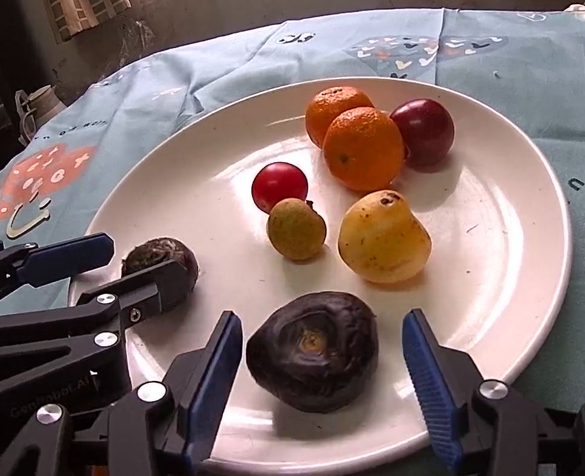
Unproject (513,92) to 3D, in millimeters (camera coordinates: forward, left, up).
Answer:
(222, -158, 105)

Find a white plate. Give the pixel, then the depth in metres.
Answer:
[513, 205], 0.157 metres

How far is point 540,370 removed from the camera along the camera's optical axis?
11.1cm

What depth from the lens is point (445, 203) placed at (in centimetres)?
18.3

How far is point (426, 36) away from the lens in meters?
0.330

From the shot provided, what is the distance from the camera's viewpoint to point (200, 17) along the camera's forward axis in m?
0.974

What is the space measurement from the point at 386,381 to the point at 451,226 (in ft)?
0.280

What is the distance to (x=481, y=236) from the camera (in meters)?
0.161

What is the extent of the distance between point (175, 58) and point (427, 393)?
1.983 ft

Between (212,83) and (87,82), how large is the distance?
1237mm

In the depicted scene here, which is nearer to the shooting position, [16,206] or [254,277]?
[254,277]

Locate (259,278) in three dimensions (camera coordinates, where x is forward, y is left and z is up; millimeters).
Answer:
(185, 16, -20)

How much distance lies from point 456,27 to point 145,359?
422 millimetres

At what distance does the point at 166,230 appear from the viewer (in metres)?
0.228

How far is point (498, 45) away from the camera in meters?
0.277

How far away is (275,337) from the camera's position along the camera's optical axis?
11.5 cm

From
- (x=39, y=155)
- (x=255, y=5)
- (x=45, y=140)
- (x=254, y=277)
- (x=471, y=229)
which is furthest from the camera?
(x=255, y=5)

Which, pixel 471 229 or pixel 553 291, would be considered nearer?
pixel 553 291
